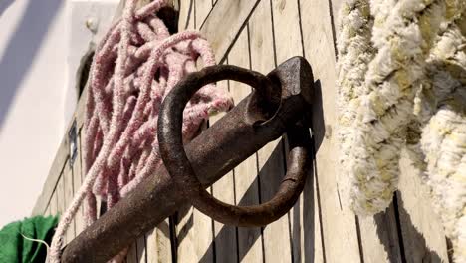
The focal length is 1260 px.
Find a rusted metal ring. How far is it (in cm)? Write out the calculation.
Pixel: (186, 170)
Endpoints: (174, 87), (286, 212)
Size in the image = sqrt((286 - 174)**2 + (212 - 87)**2) = 168 px
Physical size ~ 16.0 cm
Depth = focal length * physical size / size in the image = 1260 * 16.0 / 168 = 120.0 cm
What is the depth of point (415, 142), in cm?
95.3
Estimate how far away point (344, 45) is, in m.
0.989
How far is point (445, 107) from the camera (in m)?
0.924
